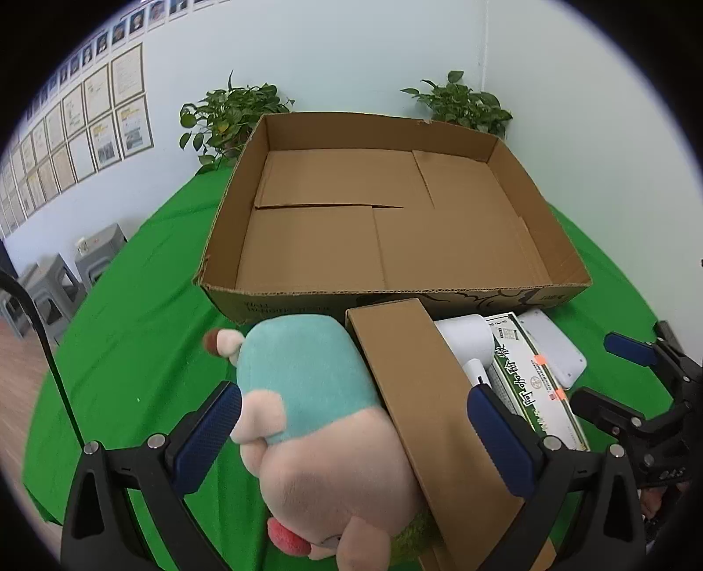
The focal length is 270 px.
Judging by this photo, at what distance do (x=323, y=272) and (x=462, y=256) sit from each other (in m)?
0.17

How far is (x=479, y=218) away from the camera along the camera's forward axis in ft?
1.11

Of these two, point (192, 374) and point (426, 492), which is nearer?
point (426, 492)

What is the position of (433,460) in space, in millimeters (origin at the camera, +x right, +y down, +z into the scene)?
(41, 79, 115)

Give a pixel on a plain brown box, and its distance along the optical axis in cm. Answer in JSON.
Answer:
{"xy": [422, 387], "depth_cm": 14.6}

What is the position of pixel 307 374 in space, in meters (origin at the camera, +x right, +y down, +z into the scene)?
(-0.024, 0.038, 0.139)

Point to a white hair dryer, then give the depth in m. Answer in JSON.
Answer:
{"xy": [470, 343], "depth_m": 0.197}

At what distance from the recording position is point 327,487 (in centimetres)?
9.9

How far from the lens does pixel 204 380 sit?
22.0 cm

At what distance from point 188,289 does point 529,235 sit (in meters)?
0.49

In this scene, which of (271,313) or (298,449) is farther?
(271,313)

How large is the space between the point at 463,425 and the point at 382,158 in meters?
0.39

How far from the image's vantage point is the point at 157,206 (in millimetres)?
1131

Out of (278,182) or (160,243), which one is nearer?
(278,182)

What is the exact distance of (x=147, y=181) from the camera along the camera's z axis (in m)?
1.02

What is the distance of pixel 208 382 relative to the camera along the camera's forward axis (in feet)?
0.72

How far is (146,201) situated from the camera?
1099 millimetres

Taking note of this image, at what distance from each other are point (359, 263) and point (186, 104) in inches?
40.41

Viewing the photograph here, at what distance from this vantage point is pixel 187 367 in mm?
228
